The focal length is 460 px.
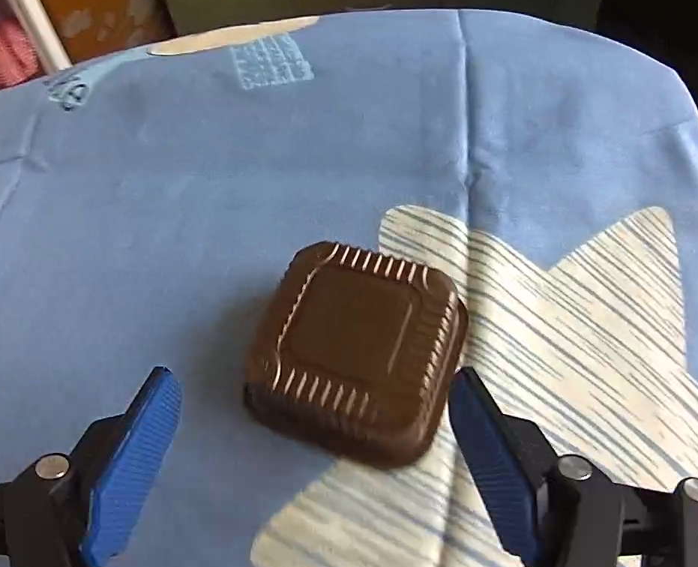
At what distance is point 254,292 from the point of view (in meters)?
0.181

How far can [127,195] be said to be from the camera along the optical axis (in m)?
0.213

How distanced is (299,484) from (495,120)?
17.9cm

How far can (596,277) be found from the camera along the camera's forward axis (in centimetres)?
17.2

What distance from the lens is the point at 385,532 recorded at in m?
0.133

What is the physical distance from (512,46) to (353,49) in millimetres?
89

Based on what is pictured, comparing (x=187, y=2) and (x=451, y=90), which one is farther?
(x=187, y=2)

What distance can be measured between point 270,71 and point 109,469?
21.1cm

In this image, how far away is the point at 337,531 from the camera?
13.5 cm

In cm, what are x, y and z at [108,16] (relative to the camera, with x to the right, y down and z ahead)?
(-58.9, -66.0, 89.1)

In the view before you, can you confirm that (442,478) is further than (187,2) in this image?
No

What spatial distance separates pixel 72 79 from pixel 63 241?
0.418 feet

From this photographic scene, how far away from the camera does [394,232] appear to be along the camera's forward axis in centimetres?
18.9

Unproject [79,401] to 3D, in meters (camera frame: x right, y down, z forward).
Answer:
(-0.109, 0.050, 0.161)

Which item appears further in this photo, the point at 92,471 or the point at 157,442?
the point at 157,442

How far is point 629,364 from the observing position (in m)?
0.153

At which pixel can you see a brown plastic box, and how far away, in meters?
[355,352], 0.137 meters

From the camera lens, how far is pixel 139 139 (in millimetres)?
224
